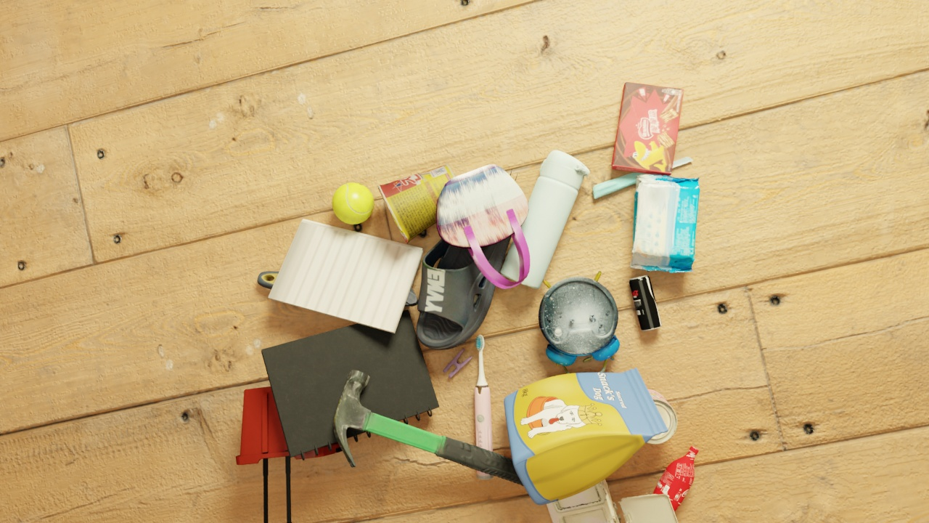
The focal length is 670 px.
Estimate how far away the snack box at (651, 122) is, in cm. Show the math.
Opposite edges: (653, 85), (640, 172)
Real size ≈ 13.3 cm
Size in the image = sqrt((653 - 640)^2 + (172 - 85)^2) = 88 px
Depth = focal length * real size / size in the image = 670 * 13.3 / 88 = 101.3 cm
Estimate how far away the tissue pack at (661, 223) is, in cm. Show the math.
Opposite edges: (665, 175), (665, 271)
Real size ≈ 14.2 cm
Size in the image = 271 - 175 = 96 px
Depth = focal length * real size / size in the image = 670 * 14.2 / 96 = 99.1 cm
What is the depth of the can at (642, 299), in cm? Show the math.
Opposite edges: (638, 276), (652, 330)
Real size ≈ 8.3 cm
Size in the image = sqrt((652 - 638)^2 + (330 - 276)^2) = 56 px
Depth = focal length * real size / size in the image = 670 * 8.3 / 56 = 99.3 cm
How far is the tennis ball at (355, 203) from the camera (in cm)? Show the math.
Opposite edges: (353, 182), (353, 225)
Real size ≈ 6.8 cm
Size in the image = 225 - 182 = 43 px
Depth = focal length * real size / size in the image = 670 * 6.8 / 43 = 106.0 cm
